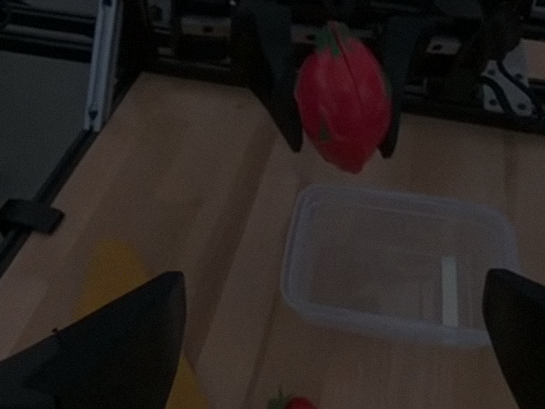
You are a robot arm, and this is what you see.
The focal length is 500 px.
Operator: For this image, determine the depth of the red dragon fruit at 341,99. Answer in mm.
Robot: Approx. 232 millimeters.
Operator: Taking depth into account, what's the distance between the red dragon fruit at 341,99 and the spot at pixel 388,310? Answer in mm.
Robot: Approx. 221 millimeters.
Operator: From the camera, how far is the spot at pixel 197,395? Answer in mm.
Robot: Approx. 347 millimeters.
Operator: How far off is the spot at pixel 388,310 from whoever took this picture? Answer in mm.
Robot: Approx. 397 millimeters.
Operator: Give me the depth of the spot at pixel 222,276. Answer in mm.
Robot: Approx. 419 millimeters.
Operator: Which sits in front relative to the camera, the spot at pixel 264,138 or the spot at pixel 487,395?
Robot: The spot at pixel 487,395.
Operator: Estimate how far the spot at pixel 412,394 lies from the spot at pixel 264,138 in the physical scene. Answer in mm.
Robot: Approx. 288 millimeters.
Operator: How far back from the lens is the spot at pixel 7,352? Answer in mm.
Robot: Approx. 379 millimeters.
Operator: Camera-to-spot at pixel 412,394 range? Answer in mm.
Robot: Approx. 355 millimeters.
